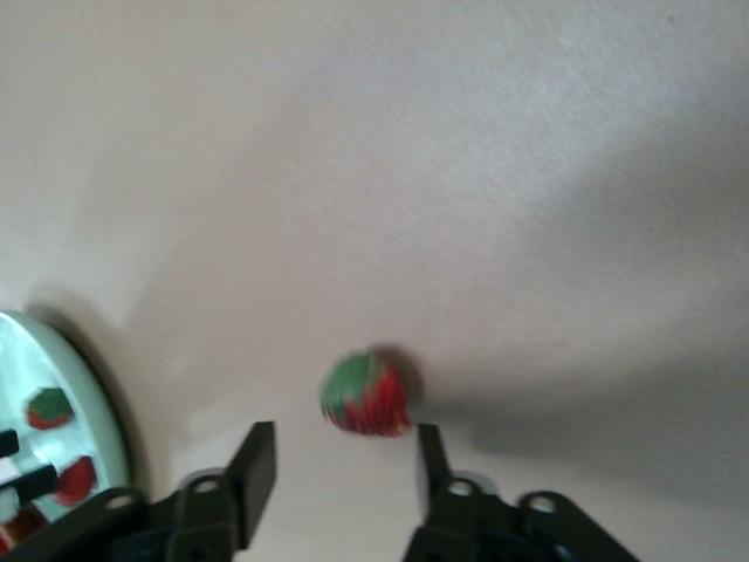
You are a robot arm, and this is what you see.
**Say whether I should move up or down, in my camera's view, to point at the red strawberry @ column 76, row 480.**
Down.

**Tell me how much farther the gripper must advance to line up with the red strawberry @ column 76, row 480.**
16.9 cm.

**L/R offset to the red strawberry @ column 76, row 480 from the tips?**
Left by 21.7 cm.

